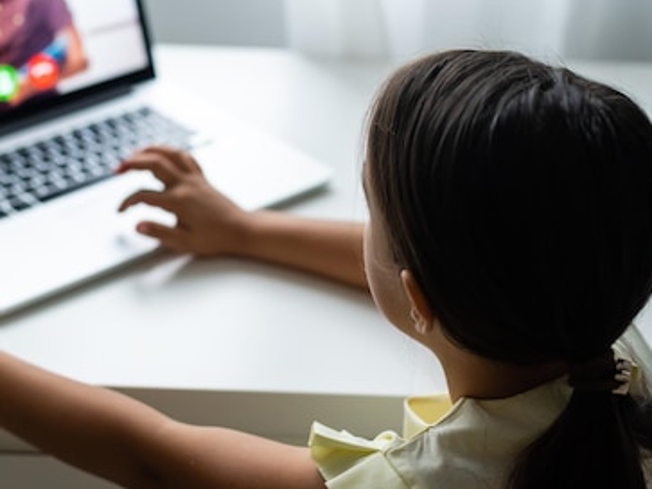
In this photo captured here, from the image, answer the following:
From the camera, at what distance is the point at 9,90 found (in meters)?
1.21

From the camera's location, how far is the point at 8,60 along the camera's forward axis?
3.95ft

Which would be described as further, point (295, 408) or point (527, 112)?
point (295, 408)

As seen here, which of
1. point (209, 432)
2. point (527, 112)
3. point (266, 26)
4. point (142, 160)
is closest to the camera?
point (527, 112)

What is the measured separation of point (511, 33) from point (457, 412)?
0.67m

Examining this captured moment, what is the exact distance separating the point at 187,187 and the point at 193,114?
6.6 inches

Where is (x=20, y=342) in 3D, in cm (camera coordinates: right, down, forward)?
(-21, 7, 98)

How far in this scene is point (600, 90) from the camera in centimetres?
78

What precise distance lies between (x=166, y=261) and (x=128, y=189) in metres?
0.09

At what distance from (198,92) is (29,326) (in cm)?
37

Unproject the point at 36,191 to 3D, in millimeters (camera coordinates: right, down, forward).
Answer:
(-226, -41, 1135)

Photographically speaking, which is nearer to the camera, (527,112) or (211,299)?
(527,112)

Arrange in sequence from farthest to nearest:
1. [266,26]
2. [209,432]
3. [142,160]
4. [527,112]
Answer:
1. [266,26]
2. [142,160]
3. [209,432]
4. [527,112]

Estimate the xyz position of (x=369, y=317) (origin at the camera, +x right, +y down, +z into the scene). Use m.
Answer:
(0.03, 0.05, 1.03)

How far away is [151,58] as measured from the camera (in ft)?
4.22

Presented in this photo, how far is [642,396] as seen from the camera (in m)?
0.87

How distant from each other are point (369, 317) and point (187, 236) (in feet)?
0.50

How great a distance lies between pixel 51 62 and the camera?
1.23 metres

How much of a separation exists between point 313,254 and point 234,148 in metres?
0.18

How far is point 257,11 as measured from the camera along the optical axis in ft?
4.92

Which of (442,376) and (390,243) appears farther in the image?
(442,376)

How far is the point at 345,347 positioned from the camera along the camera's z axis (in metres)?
0.99

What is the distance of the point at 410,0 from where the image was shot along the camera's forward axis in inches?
54.9
